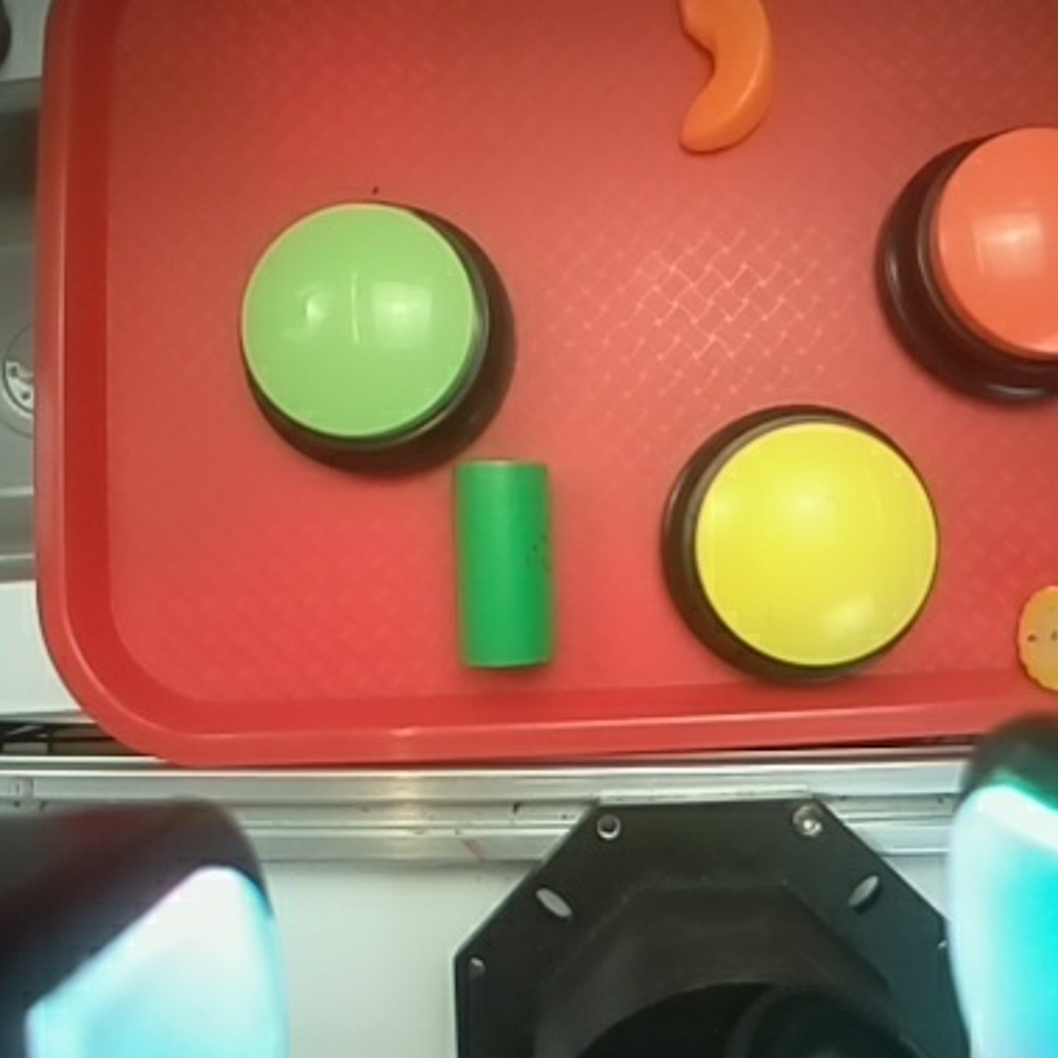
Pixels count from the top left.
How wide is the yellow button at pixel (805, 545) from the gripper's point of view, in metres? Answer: 0.074 m
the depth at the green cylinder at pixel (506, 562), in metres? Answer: 0.280 m
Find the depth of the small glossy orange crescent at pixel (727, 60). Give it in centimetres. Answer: 30.2 cm
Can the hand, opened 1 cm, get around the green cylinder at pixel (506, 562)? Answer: Nope
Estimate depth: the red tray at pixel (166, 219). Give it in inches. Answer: 12.1 in
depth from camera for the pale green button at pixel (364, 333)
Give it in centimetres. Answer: 28.1 cm
